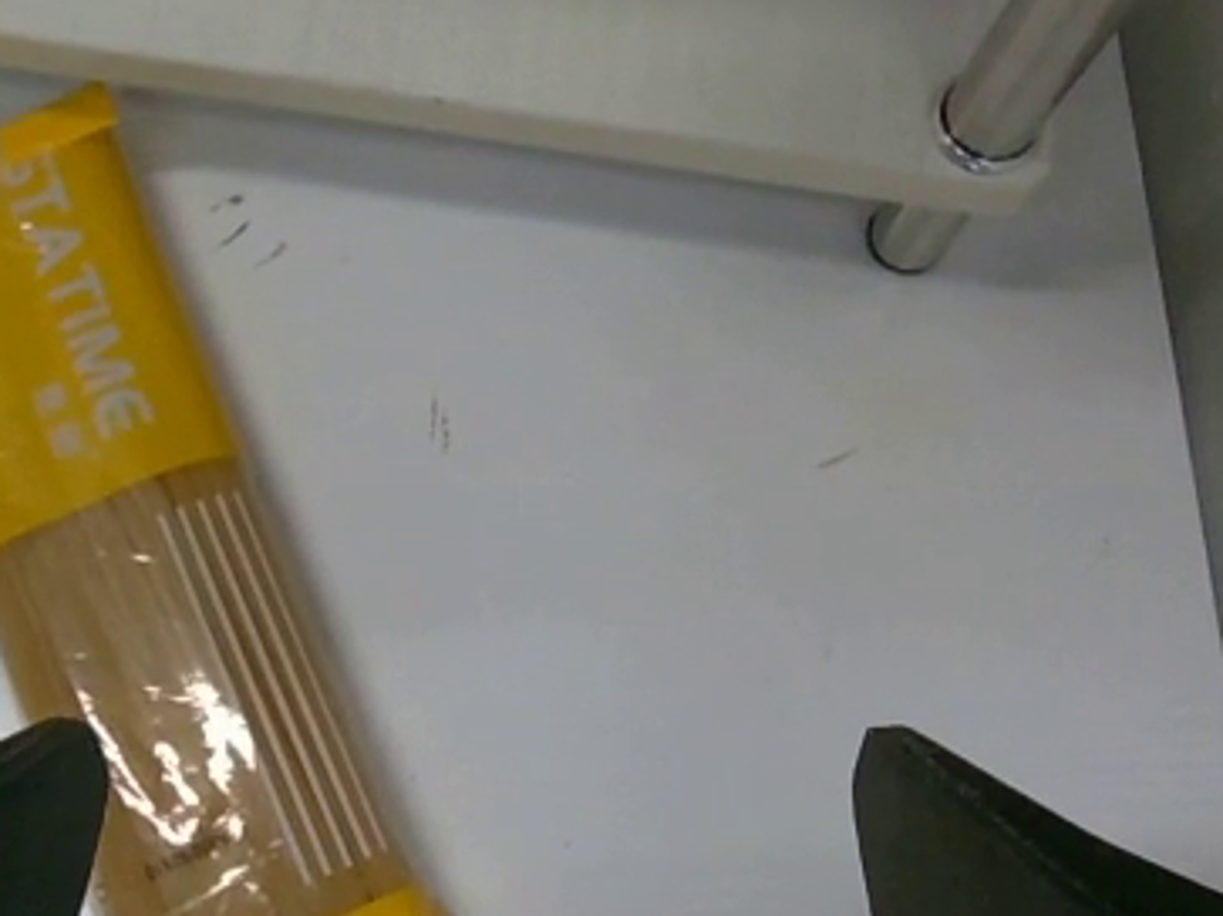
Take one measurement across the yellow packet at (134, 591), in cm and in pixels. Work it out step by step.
Real span ≈ 8.0 cm
Opposite edges: (0, 643), (273, 538)
Span in pixels = √((273 − 0)² + (643 − 538)²) = 292 px
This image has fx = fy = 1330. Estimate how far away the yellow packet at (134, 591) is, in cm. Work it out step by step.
Depth = focal length × real span ÷ span in pixels = 1330 × 8.0 ÷ 292 = 36.4 cm
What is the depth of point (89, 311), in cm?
37.4
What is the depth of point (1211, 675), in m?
0.397
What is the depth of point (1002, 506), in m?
0.405
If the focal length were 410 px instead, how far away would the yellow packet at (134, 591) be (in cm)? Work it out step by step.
Depth = focal length × real span ÷ span in pixels = 410 × 8.0 ÷ 292 = 11.2 cm
